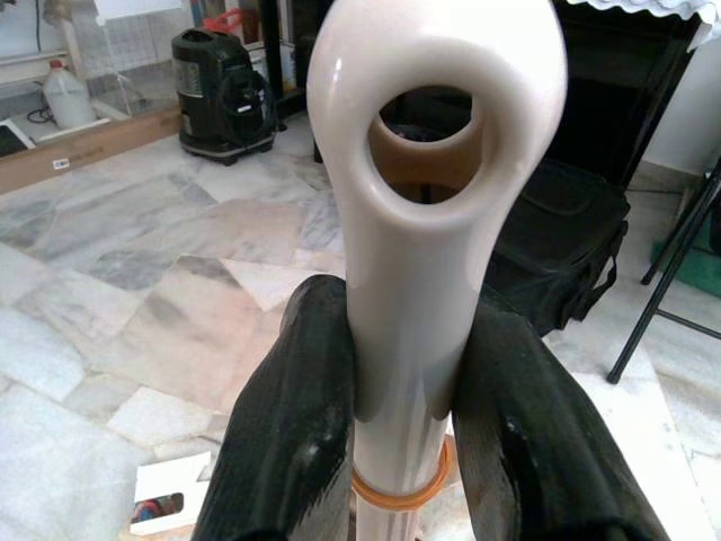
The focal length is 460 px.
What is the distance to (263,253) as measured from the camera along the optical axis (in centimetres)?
126.8

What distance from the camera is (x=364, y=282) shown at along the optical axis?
6.8 centimetres

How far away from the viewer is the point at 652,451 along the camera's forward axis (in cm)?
89.5

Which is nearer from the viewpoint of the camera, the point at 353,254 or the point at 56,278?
the point at 353,254

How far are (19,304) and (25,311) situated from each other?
32mm

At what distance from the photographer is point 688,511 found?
815 millimetres

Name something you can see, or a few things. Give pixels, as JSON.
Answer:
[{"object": "cream broom handle", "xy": [433, 224]}]

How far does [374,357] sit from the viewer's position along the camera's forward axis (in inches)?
2.99

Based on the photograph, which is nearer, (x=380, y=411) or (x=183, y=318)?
(x=380, y=411)

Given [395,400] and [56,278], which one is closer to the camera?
[395,400]

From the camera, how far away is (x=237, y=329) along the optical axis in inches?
41.43

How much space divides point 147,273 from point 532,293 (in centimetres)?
95.3

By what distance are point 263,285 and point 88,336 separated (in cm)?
40.7

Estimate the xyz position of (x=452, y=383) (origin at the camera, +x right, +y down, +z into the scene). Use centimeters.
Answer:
(1.5, 2.1, 8.3)

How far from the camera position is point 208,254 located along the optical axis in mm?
1249

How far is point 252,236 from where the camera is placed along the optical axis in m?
1.322

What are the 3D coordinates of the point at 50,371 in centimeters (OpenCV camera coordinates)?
(-66.9, 21.2, 94.0)

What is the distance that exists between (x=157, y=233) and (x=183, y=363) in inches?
19.54
